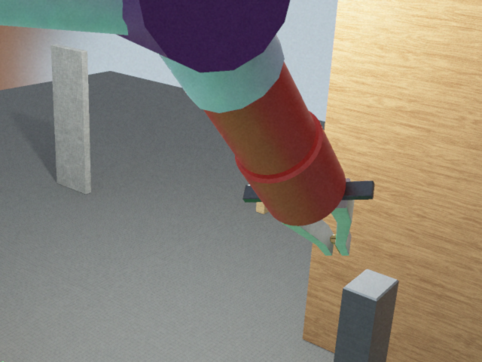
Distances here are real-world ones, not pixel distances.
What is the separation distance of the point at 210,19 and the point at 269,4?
0.030 metres

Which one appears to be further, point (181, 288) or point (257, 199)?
point (181, 288)

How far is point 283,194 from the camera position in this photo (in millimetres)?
425

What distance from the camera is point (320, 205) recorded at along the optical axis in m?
0.442

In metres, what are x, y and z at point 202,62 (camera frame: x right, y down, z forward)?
(-0.017, -0.052, 0.294)

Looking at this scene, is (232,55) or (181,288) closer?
(232,55)

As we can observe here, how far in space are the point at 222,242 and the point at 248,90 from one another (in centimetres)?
282.5

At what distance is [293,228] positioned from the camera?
0.509 m

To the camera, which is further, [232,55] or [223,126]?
[223,126]

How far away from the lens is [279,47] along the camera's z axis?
0.357m

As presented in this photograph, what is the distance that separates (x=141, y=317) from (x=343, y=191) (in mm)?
2167

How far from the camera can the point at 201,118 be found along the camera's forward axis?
514.5 cm

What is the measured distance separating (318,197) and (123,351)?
6.626 ft

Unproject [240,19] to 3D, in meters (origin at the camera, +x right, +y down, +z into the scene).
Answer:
(0.000, -0.072, 0.296)

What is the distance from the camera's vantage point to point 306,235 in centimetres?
51.6

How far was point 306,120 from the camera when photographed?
1.312 feet

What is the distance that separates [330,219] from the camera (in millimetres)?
2230

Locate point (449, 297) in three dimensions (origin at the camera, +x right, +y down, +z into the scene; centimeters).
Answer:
(64.2, 35.7, 204.4)

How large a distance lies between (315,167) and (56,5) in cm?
19.4

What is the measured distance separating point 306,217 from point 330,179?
1.25 inches

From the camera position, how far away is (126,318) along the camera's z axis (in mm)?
2503

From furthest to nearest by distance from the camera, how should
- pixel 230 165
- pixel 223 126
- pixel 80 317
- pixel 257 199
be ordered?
pixel 230 165, pixel 80 317, pixel 257 199, pixel 223 126

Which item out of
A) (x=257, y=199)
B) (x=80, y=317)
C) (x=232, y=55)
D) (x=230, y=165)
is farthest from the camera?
(x=230, y=165)
